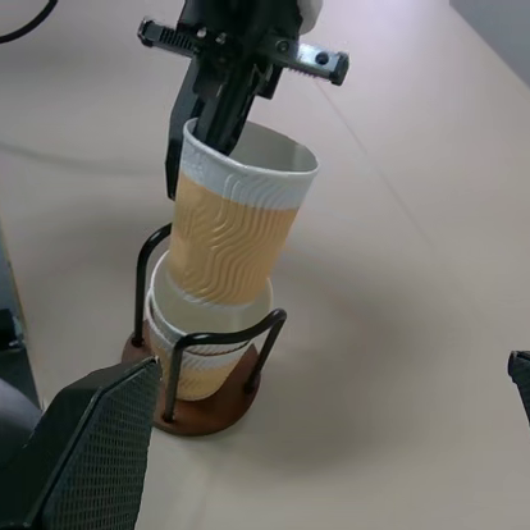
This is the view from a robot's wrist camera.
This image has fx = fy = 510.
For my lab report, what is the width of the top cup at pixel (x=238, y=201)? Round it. 6 centimeters
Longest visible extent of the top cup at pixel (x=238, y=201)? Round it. 10 centimeters
